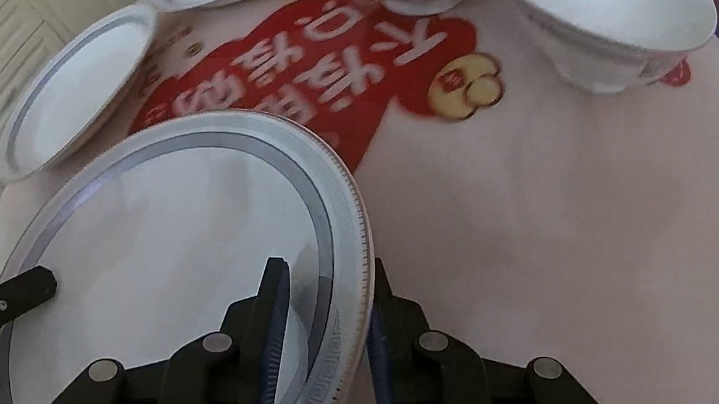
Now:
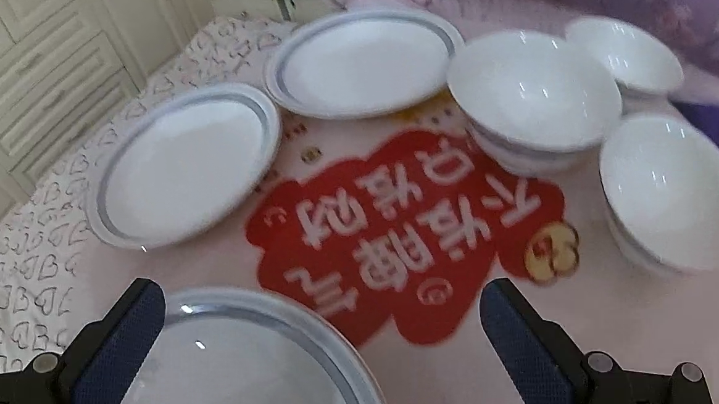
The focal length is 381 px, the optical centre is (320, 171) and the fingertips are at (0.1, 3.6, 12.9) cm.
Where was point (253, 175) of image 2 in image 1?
[129, 73]
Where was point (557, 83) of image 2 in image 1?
out of view
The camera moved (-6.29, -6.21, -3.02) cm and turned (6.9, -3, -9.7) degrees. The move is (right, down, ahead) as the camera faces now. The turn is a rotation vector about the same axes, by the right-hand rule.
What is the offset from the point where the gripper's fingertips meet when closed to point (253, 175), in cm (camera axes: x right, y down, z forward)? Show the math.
In image 1: (129, 73)
Lens distortion: too large to triangulate
Estimated depth: about 28.9 cm
Right of the camera = (x - centre x) * depth / focal length = (253 - 320) * 28.9 / 381 = -5.1 cm
Down from the camera = (y - centre y) * depth / focal length = (175 - 171) * 28.9 / 381 = 0.3 cm
Offset = (right, down, depth) - fingertips = (-5.1, 0.3, 28.9) - (0.1, 3.6, 12.9) = (-5.2, -3.3, 16.0) cm
Would the fingertips close on that exact spot? no
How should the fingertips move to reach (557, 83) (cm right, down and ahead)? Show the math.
In image 1: out of view, so can't triangulate
Estimated depth: about 24.8 cm
Right of the camera: about 18.4 cm
Down from the camera: about -6.9 cm
Offset = (right, down, depth) - fingertips = (18.4, -6.9, 24.8) - (0.1, 3.6, 12.9) = (18.3, -10.5, 11.9) cm
Would the fingertips close on that exact spot? no
